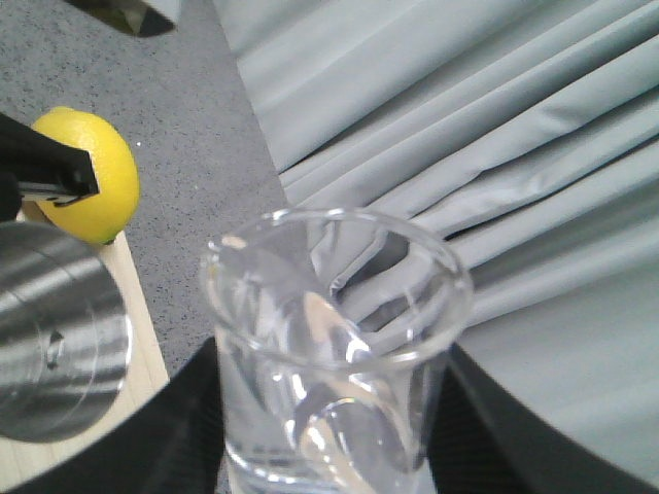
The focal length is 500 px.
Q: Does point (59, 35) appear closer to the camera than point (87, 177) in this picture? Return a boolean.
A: False
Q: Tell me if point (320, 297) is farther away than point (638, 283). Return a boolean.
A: False
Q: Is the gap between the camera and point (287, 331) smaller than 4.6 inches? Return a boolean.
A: False
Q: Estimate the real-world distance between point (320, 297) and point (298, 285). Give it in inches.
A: 0.4 inches
